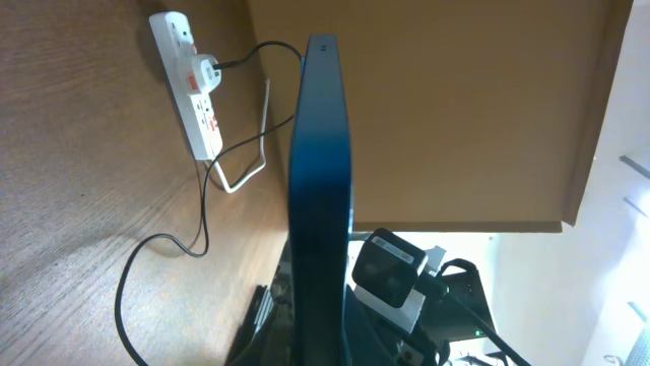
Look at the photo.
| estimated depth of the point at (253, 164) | 73 cm |
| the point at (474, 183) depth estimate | 87 cm |
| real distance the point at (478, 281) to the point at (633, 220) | 315 cm |
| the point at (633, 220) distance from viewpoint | 251 cm |
